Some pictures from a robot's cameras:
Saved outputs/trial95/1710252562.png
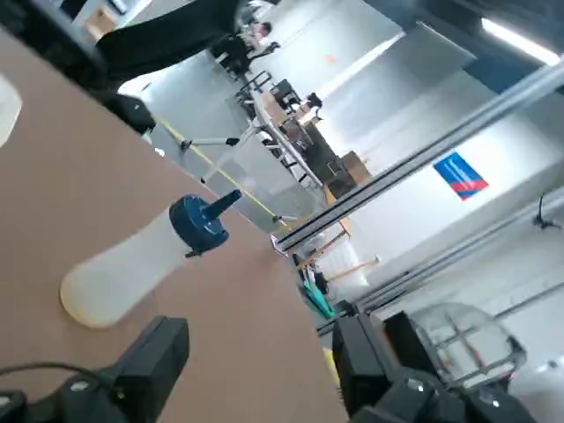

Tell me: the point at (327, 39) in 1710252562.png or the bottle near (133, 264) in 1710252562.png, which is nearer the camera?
bottle near (133, 264) in 1710252562.png
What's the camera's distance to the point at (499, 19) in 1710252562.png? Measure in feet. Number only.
11.5
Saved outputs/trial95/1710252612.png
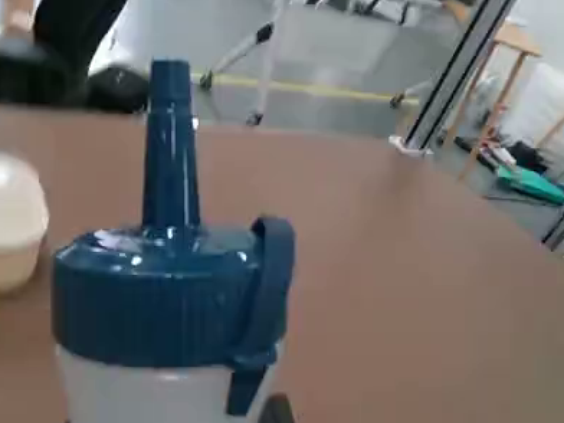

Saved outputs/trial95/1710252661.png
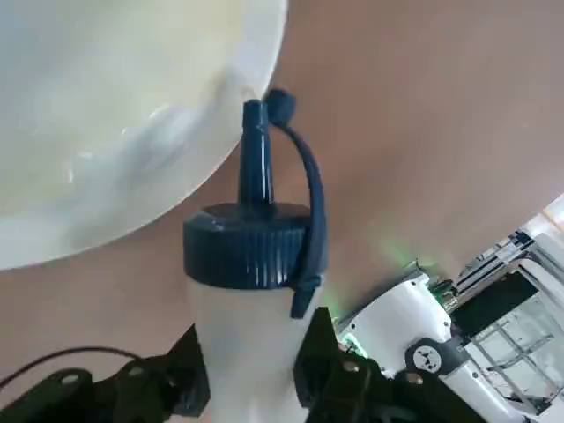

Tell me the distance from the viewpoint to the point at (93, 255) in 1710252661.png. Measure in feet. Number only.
0.6
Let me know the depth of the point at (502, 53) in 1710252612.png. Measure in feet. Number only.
12.0
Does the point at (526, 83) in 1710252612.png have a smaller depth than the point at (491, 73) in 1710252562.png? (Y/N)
Y
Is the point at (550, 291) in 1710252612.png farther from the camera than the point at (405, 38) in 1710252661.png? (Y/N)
Y
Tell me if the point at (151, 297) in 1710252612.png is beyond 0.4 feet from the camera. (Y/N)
N
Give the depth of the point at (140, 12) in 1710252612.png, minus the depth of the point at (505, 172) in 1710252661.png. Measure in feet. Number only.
10.5
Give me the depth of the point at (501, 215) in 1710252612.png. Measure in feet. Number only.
3.0
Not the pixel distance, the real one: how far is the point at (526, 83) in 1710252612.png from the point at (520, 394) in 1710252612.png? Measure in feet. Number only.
11.4
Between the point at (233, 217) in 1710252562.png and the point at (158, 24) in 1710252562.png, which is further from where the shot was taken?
point at (158, 24) in 1710252562.png
